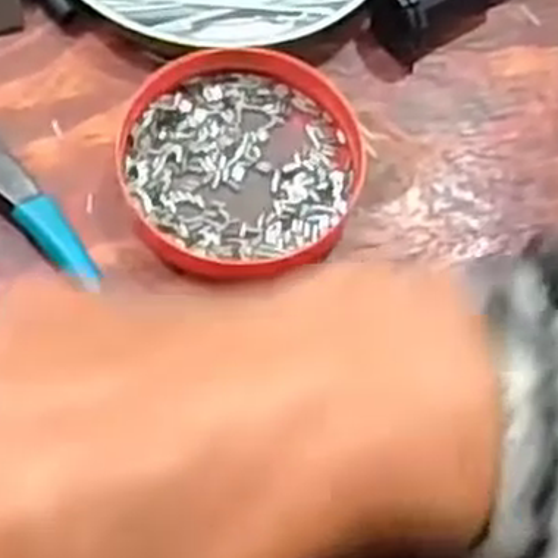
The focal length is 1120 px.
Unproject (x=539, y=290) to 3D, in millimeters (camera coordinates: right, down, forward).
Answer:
(51, 2, 222)

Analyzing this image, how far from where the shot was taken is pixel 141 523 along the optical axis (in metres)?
0.199

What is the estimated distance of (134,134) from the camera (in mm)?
374

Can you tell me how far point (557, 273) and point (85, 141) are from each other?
0.200 metres

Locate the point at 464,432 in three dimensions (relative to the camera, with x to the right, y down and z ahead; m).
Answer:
(0.033, 0.027, 0.205)

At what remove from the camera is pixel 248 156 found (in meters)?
0.377

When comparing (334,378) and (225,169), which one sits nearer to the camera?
(334,378)

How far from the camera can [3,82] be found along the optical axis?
0.381 meters

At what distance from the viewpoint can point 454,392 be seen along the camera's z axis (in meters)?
0.208

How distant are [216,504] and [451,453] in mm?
43

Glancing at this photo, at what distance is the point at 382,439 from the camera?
0.204m

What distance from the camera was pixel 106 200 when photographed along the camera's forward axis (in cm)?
36.9

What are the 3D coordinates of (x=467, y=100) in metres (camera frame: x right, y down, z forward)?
(0.068, -0.065, 0.405)

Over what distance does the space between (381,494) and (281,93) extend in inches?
8.35

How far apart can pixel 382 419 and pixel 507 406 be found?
0.023 meters

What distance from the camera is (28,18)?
0.397 metres

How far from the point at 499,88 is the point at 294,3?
0.082 meters

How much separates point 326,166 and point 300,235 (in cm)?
2.9

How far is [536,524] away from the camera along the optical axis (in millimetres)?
207
